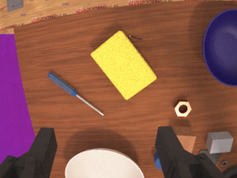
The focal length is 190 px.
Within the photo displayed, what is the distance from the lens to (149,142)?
42.7cm

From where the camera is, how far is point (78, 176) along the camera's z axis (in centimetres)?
45.0

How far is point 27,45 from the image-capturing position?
1.299 feet

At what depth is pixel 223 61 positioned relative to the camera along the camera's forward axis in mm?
355

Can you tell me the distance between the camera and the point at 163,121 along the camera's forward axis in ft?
1.341

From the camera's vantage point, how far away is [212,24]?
31.5 centimetres

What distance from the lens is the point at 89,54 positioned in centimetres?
38.7

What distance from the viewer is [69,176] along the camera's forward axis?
42.8 centimetres

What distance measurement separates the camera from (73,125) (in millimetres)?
437
